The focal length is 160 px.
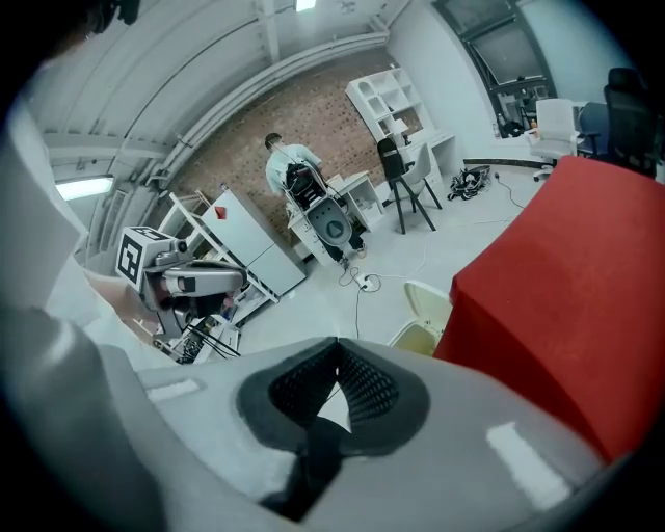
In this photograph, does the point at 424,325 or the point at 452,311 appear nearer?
the point at 452,311

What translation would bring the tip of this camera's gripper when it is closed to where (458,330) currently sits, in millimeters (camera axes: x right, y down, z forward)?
(202, 57, 91)

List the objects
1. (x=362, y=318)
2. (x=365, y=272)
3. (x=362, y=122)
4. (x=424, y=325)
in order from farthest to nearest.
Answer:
(x=362, y=122)
(x=365, y=272)
(x=362, y=318)
(x=424, y=325)

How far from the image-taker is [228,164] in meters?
1.767

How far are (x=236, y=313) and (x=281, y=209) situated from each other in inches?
71.81

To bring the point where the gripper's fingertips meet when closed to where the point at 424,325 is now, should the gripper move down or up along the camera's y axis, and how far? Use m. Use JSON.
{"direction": "down", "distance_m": 0.188}

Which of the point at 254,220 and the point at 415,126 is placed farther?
the point at 415,126

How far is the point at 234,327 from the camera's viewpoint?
210.1 centimetres

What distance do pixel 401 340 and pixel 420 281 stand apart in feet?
2.325

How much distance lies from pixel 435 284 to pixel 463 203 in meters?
1.158

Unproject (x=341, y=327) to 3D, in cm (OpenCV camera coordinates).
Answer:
(5.1, 55.1, 123.5)

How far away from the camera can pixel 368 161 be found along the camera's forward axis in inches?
85.56

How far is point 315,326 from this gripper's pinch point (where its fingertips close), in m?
1.427

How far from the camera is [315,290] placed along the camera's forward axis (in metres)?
1.856

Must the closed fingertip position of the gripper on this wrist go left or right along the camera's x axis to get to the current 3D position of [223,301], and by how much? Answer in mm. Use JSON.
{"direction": "left", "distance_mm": 162}

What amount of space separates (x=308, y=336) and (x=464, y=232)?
1.718 metres

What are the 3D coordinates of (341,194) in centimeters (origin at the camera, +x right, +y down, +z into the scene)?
(7.4, -80.3, 179.7)

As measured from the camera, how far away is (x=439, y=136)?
1589 mm

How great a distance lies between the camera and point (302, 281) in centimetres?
220.5

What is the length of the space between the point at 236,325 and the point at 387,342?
2.496 m

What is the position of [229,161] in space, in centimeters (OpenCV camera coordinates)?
(-151.0, -142.3, 175.2)

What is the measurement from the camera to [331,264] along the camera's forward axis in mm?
2088

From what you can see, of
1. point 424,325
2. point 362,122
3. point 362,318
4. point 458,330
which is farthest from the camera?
point 362,122

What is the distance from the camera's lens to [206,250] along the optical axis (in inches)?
84.16

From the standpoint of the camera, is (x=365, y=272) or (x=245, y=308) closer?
(x=365, y=272)

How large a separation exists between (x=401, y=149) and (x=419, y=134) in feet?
2.712

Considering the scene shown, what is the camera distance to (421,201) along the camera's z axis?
1.951 m
